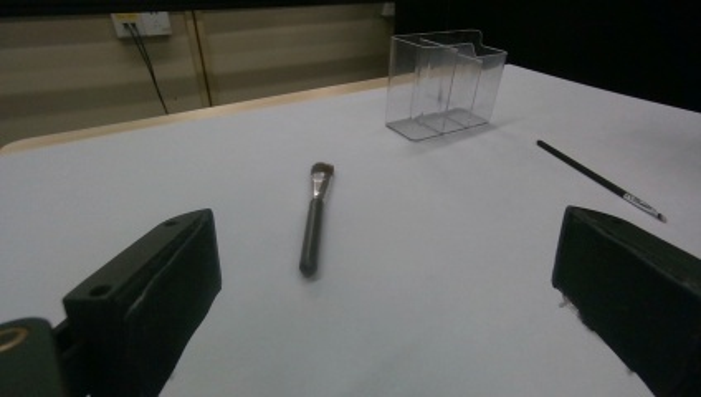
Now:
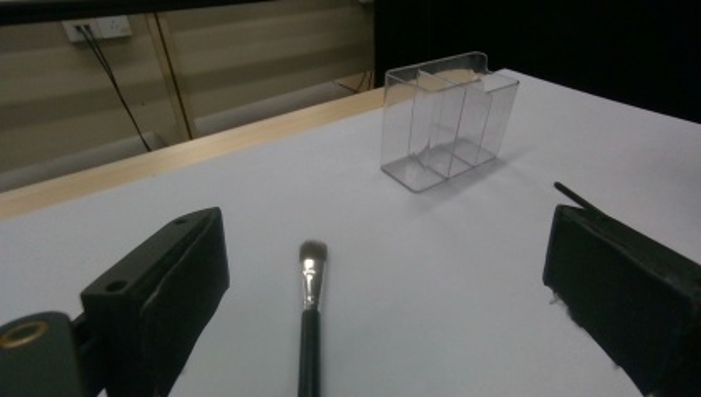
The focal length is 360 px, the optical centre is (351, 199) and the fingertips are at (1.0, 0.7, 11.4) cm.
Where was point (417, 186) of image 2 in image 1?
[415, 136]
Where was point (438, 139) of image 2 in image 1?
[437, 109]
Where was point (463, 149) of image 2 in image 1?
[458, 115]
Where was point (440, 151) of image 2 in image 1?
[438, 116]
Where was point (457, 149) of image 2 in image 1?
[453, 115]
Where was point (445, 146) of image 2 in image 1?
[443, 113]
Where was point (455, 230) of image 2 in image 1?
[445, 167]
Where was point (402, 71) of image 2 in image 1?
[406, 37]
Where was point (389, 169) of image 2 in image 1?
[392, 125]
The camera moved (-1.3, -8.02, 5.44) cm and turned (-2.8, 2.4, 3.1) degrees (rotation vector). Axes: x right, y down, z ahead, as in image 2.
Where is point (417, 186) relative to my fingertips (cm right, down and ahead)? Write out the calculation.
Match in image 1: (415, 136)
Lens distortion: small
Without the rotation = (415, 136) rotated by (2.8, -2.4, -3.1) degrees = (396, 115)
Disparity in y = 115 − 186 = -71 px
Pixels from centre = 115 − 199 = -84 px
Depth = (focal length × move down − pixels from centre × move ahead) / disparity = (360 × (-8.02) − (-84) × 5.44) / (-71) = (-2887.2 − (-456.96)) / (-71) = -2430.24 / (-71) = 34.2 cm
Right of the camera = (x − centre x) × depth / focal length = (417 − 351) × 34.2 / 360 = 6.3 cm
Down from the camera = (y − centre y) × depth / focal length = (186 − 199) × 34.2 / 360 = -1.2 cm
Offset = (right, down, depth) − fingertips = (6.3, -1.2, 34.2) − (1.0, 0.7, 11.4) = (5.3, -1.9, 22.8) cm
Would closing now pinch that exact spot? no
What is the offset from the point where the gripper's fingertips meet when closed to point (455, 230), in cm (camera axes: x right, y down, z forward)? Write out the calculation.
Match in image 1: (445, 167)
Lens distortion: small
Without the rotation = (445, 167) rotated by (2.8, -2.4, -3.1) degrees = (427, 145)
Disparity in y = 145 − 230 = -85 px
Pixels from centre = 145 − 199 = -54 px
Depth = (focal length × move down − pixels from centre × move ahead) / disparity = (360 × (-8.02) − (-54) × 5.44) / (-85) = (-2887.2 − (-293.76)) / (-85) = -2593.44 / (-85) = 30.5 cm
Right of the camera = (x − centre x) × depth / focal length = (455 − 351) × 30.5 / 360 = 8.8 cm
Down from the camera = (y − centre y) × depth / focal length = (230 − 199) × 30.5 / 360 = 2.6 cm
Offset = (right, down, depth) − fingertips = (8.8, 2.6, 30.5) − (1.0, 0.7, 11.4) = (7.8, 1.9, 19.1) cm
Would closing now pinch that exact spot? no
